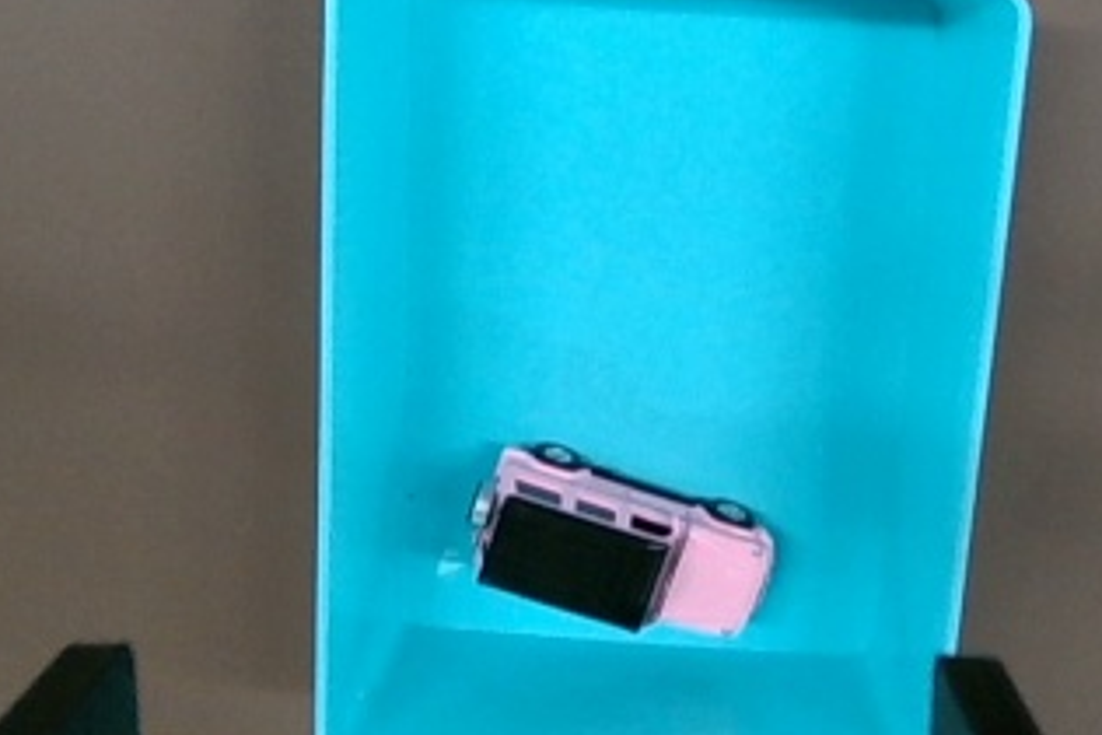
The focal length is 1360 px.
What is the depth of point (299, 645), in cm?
61.4
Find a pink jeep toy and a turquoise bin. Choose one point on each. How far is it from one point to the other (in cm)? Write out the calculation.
Pink jeep toy: pixel (599, 544), depth ≈ 54.9 cm
Turquoise bin: pixel (669, 211), depth ≈ 56.9 cm
Gap across the image ≈ 13.8 cm
Depth gap = 56.9 - 54.9 = 2.0 cm
Total distance = sqrt(gap across the image^2 + depth gap^2) = sqrt(13.8^2 + 2.0^2) = 13.9 cm
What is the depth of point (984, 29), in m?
0.488
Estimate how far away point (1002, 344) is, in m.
0.579
